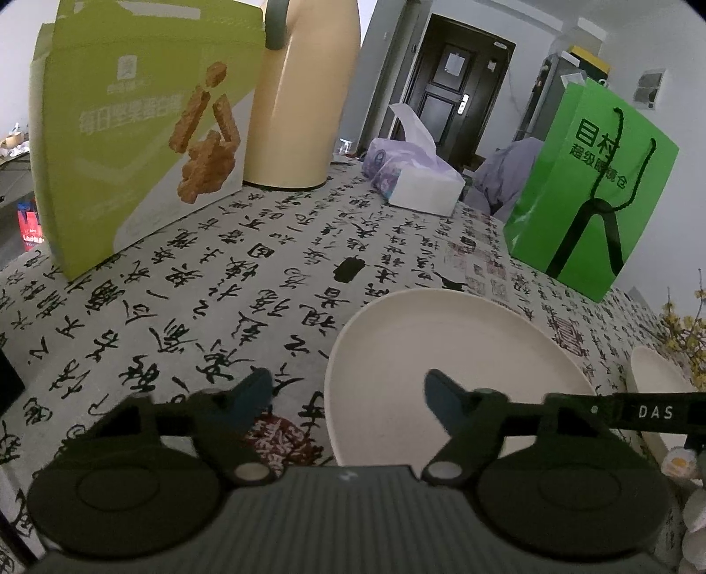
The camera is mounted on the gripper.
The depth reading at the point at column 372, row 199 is 422 millimeters.
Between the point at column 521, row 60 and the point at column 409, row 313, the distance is 4931 millimeters.
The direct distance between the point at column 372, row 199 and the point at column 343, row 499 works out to 406 millimeters.
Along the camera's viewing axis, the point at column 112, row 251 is 204 millimeters out.
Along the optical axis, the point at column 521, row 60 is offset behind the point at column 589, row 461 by 3134 millimeters.
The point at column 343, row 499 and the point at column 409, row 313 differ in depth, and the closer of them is the point at column 343, row 499.
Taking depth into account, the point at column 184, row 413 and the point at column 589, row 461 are 101 millimeters apart.
